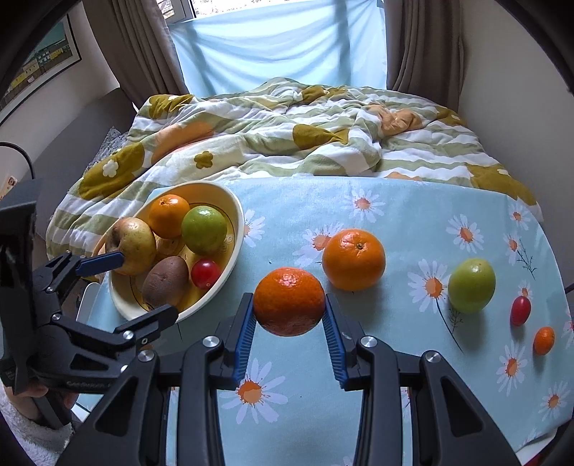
Input: Looking at this photo, is the light-blue daisy tablecloth seen at (377, 201) or the green apple seen at (472, 285) farther from where the picture was taken?
Output: the light-blue daisy tablecloth
Input: Say which is more distant from the camera: the cream bowl seen at (235, 215) or the mandarin seen at (289, 301).
Output: the cream bowl
Input: how wide would u say the mandarin seen at (289, 301) is
Say it as you would aloud.
Output: four centimetres
Input: Based on this photo, what's the distance between the striped flowered quilt seen at (287, 136) and the cream bowl seen at (235, 215)? Say it as you would aloud.
Output: forty-nine centimetres
Input: What's the spatial distance between the light-blue daisy tablecloth seen at (377, 201) and the mandarin seen at (289, 301)? Say it as you would aloud.
Output: twenty-one centimetres
